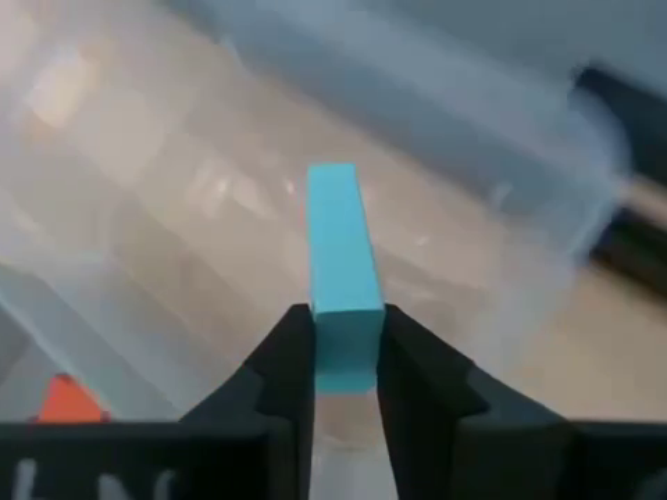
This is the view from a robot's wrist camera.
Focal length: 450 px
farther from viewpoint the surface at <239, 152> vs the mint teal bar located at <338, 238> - The surface at <239, 152>
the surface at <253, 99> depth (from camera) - 23.1cm
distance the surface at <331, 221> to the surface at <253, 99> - 13.9cm
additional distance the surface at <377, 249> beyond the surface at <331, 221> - 8.5cm
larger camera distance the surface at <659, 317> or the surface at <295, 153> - The surface at <295, 153>
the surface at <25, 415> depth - 21.4cm
